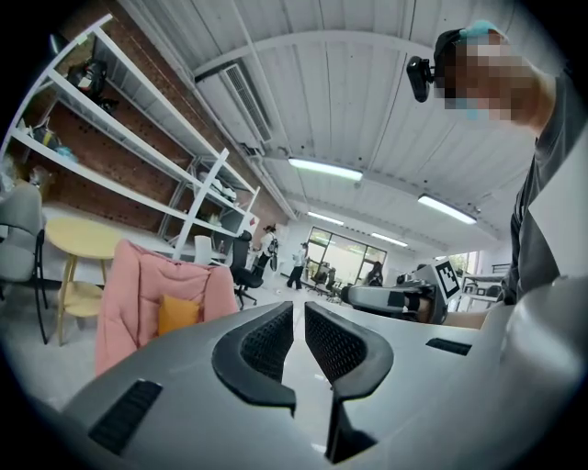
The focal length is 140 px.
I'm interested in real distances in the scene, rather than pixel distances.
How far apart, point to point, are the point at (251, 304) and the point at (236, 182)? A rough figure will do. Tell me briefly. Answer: ~7 ft
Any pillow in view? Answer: yes
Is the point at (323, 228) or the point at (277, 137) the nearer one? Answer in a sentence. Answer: The point at (277, 137) is in front.
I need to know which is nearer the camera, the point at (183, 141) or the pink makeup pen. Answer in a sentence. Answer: This photo doesn't show any pink makeup pen.
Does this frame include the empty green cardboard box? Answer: no
